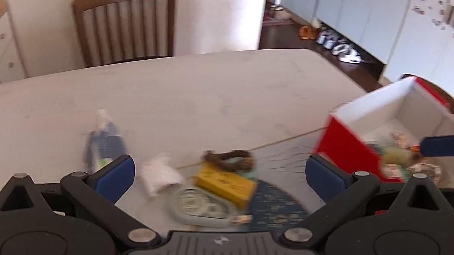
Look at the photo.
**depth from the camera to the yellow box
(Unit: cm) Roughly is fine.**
Roughly 32 cm.

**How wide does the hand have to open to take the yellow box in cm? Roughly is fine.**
About 3 cm.

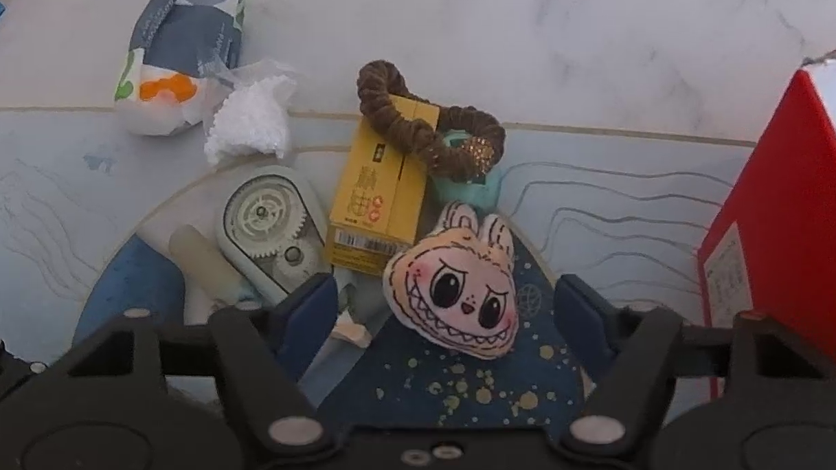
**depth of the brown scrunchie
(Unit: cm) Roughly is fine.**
Roughly 19 cm.

